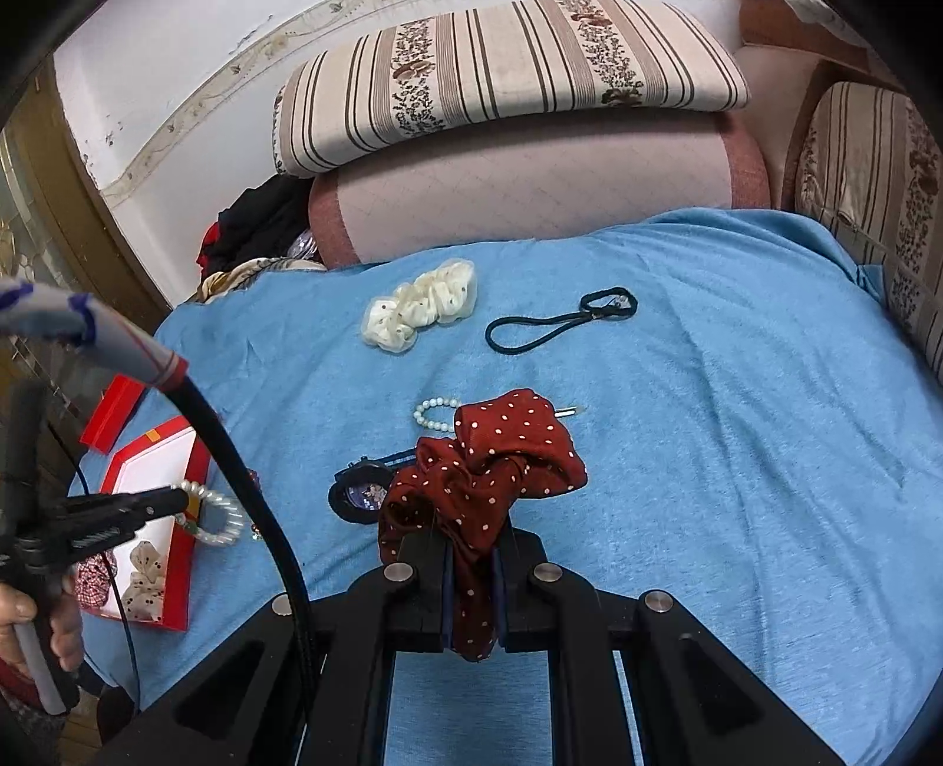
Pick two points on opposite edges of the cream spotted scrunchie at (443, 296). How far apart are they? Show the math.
Physical size ≈ 12.3 cm
Opposite edges: (363, 338), (475, 279)
Size in the image = √((475 - 363)² + (338 - 279)²) = 127 px
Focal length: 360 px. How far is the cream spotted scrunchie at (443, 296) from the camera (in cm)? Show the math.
Distance from the camera = focal length × physical size / size in the image = 360 × 12.3 / 127 = 34.9 cm
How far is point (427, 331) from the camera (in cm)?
34.4
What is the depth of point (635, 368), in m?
0.255
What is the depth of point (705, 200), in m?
0.371
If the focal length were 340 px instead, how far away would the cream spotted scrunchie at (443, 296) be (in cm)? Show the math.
Distance from the camera = focal length × physical size / size in the image = 340 × 12.3 / 127 = 32.9 cm
